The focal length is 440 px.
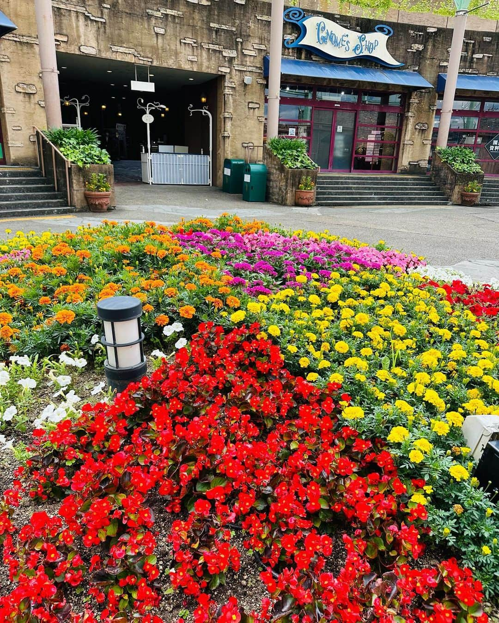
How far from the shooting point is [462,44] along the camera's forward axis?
1573 cm

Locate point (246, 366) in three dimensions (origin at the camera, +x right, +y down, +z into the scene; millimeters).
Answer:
(-23, 367, 2943)

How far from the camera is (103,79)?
17.0m

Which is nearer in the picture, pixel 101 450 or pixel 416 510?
pixel 416 510

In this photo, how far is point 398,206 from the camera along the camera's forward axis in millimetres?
13336

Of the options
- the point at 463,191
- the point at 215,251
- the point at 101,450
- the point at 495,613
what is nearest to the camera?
the point at 495,613

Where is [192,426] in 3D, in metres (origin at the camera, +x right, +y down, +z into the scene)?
(-0.28, 0.57, 2.18)

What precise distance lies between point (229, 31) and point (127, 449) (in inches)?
573

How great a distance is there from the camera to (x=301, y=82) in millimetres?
14969

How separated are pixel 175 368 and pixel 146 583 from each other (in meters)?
1.31

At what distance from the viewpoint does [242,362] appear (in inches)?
116

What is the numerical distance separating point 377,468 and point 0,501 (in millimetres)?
1758

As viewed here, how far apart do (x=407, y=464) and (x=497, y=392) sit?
2.63 ft

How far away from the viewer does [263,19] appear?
13.7 meters

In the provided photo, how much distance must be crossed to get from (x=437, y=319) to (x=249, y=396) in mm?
1664

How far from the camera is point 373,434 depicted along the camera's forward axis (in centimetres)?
226

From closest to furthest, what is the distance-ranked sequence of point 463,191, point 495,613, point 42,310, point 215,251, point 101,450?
1. point 495,613
2. point 101,450
3. point 42,310
4. point 215,251
5. point 463,191

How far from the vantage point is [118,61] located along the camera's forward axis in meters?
12.6

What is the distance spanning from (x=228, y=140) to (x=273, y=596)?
14368 mm

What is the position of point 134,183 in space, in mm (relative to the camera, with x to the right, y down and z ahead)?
(-3958, -4402, 15211)

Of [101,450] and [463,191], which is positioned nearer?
[101,450]

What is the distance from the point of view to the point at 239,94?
1407 centimetres

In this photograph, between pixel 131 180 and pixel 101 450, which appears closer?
pixel 101 450
